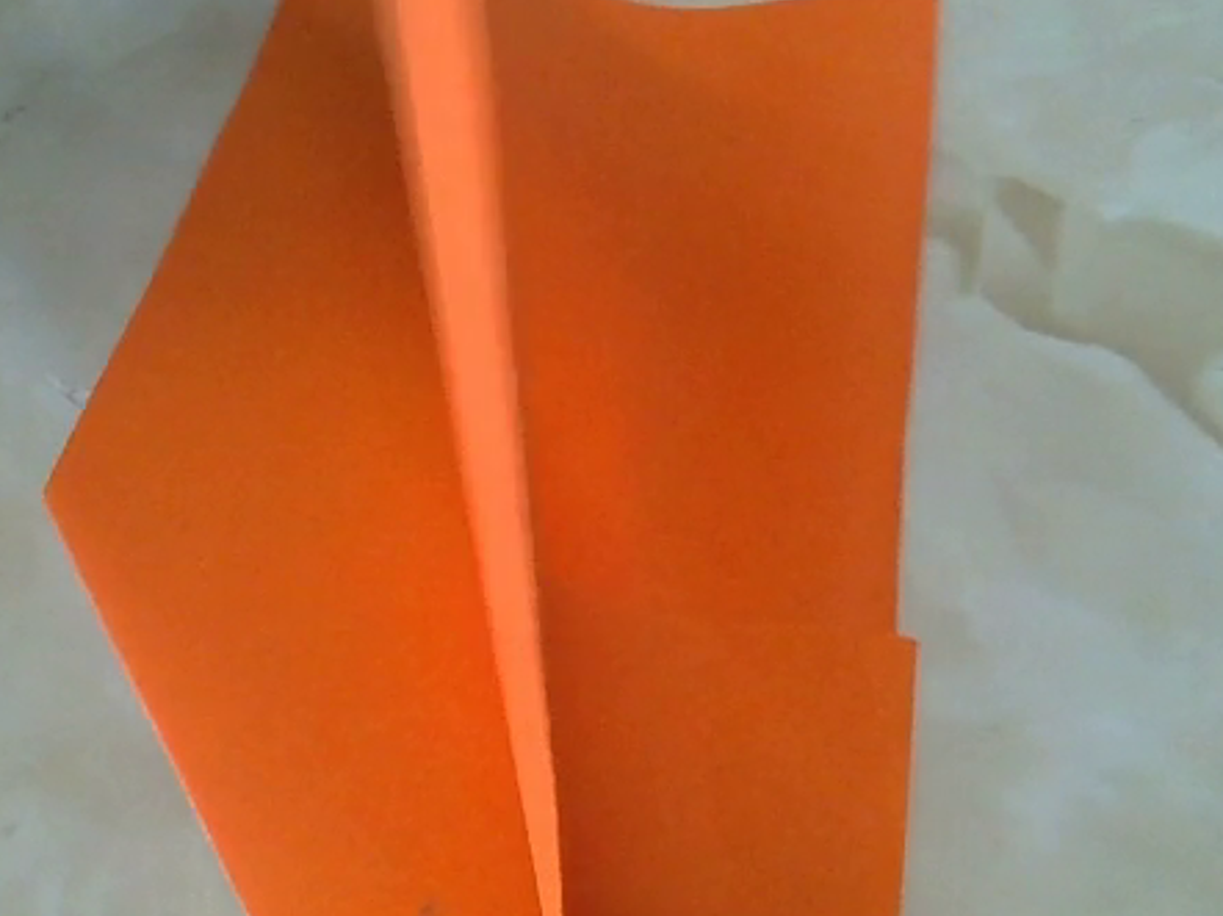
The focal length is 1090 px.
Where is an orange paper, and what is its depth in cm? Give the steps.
Position in the image: (480, 474)
Endpoints: (63, 464), (898, 493)
Size in pixels = sqrt((898 - 63)^2 + (493 - 464)^2) = 836 px
True size ≈ 9.8 cm
Distance = focal length * true size / size in pixels = 1090 * 9.8 / 836 = 12.8 cm
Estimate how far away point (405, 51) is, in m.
0.158
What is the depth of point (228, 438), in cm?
12.8
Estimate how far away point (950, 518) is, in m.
0.119
